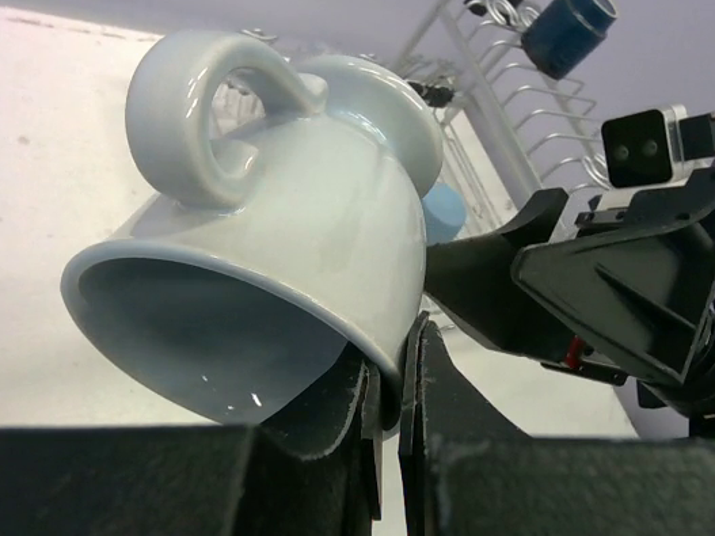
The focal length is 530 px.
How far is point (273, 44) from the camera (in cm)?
72.4
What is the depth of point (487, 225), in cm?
78.4
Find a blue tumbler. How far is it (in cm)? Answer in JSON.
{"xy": [573, 25], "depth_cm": 51.6}
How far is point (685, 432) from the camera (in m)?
0.75
